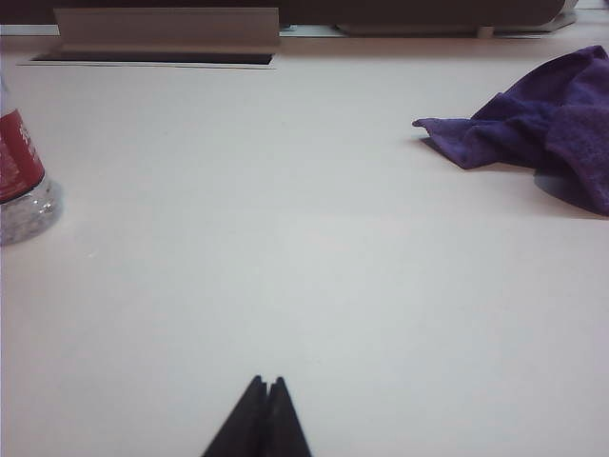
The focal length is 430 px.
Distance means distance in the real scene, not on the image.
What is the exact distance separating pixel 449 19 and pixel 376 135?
36.5 centimetres

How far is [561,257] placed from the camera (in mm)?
291

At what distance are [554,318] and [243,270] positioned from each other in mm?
191

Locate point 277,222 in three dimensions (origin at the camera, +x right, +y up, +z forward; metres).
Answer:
(-0.025, 0.004, 0.329)

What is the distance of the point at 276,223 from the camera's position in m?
0.328

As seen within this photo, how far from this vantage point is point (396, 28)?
27.40 inches

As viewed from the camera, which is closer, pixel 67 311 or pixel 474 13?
pixel 67 311

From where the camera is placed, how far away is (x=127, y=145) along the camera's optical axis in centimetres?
43.6

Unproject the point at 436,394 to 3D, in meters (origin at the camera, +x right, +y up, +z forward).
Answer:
(0.063, -0.083, 0.215)

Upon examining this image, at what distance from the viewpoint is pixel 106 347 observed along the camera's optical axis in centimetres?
24.2

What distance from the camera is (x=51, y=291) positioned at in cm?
27.8

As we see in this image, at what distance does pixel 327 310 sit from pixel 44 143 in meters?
0.361

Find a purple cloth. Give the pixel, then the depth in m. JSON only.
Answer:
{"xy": [542, 129], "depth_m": 0.363}

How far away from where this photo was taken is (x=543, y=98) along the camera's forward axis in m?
0.460

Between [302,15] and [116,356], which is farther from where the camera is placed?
[302,15]

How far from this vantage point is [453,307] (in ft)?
0.848

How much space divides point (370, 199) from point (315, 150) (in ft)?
0.310

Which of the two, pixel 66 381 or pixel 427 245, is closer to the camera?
pixel 66 381
